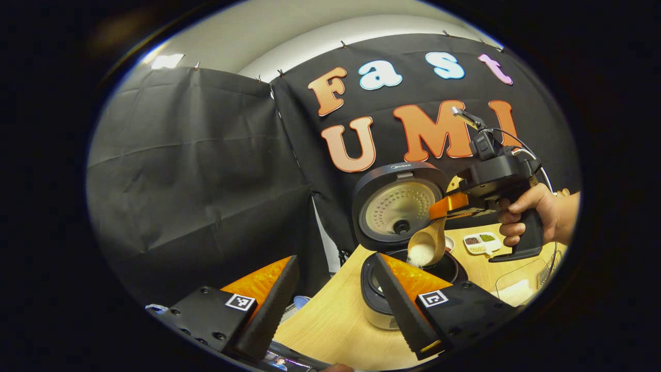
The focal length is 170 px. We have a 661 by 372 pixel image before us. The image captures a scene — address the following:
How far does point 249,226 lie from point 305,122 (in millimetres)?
796

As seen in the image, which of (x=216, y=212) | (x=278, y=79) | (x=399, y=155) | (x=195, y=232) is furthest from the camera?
(x=278, y=79)

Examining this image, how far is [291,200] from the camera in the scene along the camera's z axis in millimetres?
929

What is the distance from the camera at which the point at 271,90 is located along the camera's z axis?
1020 mm

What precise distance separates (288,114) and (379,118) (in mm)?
624

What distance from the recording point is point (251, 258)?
619mm

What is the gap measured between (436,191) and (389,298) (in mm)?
302

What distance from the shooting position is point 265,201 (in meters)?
0.768

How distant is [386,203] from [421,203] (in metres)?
0.086

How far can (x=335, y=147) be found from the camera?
92.7 centimetres

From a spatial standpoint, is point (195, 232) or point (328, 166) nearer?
point (195, 232)

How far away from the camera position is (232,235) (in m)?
0.560

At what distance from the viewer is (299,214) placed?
38.65 inches

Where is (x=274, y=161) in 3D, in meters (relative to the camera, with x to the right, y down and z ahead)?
(-0.320, -0.168, 0.896)

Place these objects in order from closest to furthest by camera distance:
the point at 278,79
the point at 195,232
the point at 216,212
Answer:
the point at 195,232 < the point at 216,212 < the point at 278,79

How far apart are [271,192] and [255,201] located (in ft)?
0.386

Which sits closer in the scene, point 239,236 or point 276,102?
point 239,236

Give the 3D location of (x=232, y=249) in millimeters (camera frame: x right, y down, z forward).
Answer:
(-402, 290, 544)

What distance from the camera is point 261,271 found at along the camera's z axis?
0.351 feet

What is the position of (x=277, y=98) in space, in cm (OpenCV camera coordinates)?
(-39.6, -74.9, 101.5)

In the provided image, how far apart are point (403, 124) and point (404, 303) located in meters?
0.796

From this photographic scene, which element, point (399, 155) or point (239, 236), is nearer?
point (239, 236)

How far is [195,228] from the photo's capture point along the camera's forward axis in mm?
429
